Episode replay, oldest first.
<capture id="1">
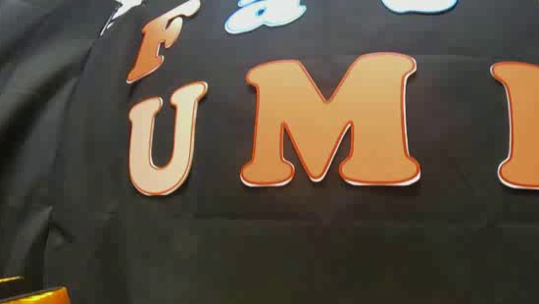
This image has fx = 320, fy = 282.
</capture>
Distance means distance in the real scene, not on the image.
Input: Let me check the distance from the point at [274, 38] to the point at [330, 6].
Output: 16 centimetres
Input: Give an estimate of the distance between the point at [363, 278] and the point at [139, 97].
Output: 81 centimetres
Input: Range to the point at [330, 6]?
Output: 69 centimetres
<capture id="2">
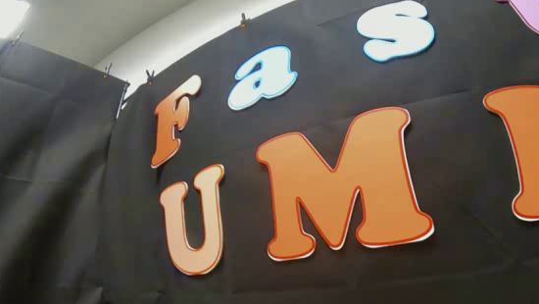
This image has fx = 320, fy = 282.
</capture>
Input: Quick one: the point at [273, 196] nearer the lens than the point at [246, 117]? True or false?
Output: true
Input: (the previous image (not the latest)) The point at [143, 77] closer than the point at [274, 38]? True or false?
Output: false
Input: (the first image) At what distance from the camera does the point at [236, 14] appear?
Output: 82 centimetres
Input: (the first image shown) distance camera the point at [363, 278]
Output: 48 centimetres
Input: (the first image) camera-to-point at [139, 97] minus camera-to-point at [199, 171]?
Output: 18 centimetres
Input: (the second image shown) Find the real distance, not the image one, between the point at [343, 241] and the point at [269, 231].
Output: 18 centimetres
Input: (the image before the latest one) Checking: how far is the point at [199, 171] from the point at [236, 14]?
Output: 51 centimetres
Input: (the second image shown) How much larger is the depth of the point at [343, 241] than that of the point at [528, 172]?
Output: 16 centimetres
